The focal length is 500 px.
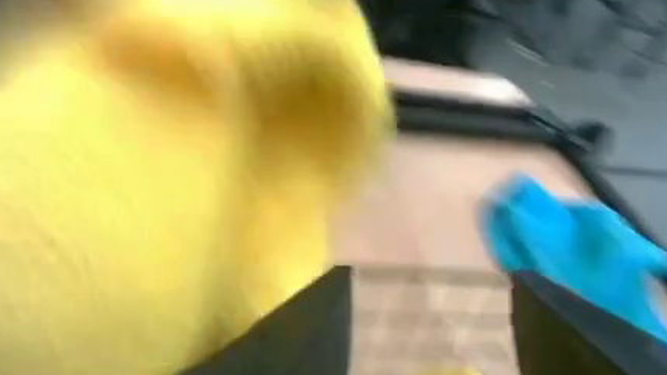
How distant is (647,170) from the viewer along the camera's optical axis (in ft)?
8.228

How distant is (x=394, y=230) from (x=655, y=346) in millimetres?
419

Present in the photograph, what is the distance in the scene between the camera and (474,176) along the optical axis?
58.7 centimetres

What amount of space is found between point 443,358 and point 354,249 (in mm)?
124

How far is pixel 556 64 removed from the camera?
3315mm

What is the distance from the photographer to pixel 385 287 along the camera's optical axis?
1.405 ft

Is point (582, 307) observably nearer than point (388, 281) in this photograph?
Yes

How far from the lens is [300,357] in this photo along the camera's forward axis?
6.5cm

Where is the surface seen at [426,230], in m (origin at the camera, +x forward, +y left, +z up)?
(0.495, -0.094, -0.043)

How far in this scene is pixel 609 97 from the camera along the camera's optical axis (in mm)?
3108

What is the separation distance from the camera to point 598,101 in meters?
3.025

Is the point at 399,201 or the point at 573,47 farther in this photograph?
the point at 573,47

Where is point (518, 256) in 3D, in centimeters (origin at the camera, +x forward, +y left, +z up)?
(48.2, -18.4, -6.9)

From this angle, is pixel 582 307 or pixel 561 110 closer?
pixel 582 307

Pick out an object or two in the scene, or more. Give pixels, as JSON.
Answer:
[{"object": "towel", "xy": [124, 181]}]

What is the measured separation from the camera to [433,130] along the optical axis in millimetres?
629

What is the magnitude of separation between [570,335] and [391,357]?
12.73 inches
